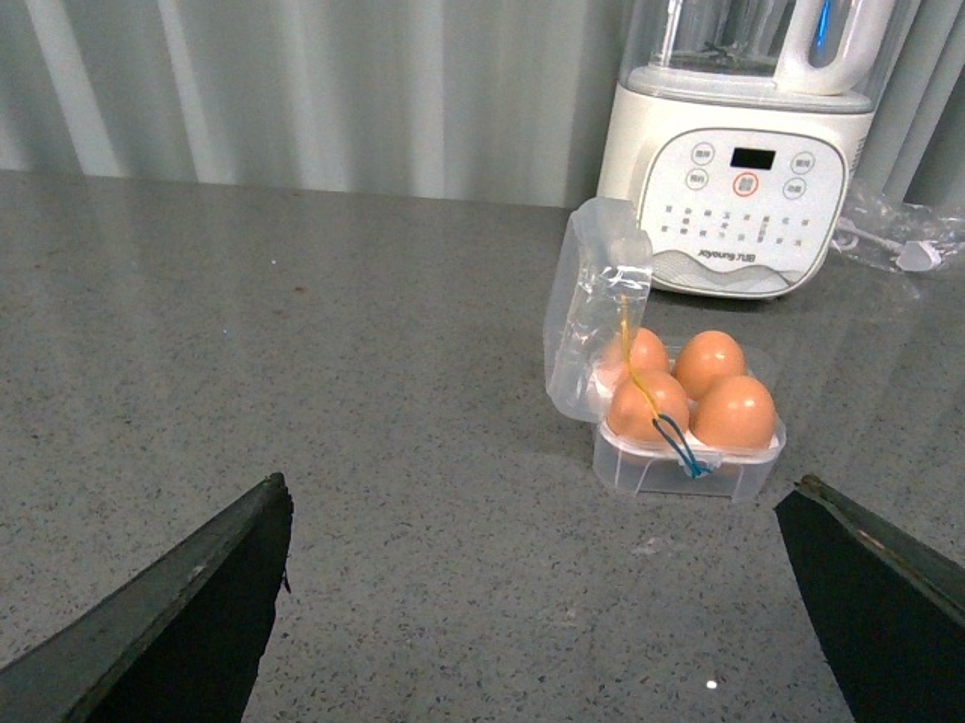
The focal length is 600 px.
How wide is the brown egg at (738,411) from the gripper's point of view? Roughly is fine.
0.04 m
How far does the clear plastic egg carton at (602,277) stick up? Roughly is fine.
0.14 m
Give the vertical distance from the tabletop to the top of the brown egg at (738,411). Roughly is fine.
0.06 m
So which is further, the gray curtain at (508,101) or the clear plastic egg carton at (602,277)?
The gray curtain
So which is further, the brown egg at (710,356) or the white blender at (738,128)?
The white blender
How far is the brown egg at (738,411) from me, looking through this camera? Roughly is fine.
0.31 m
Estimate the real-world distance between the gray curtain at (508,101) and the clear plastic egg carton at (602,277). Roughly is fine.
0.53 m
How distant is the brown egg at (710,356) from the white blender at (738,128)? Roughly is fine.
0.21 m
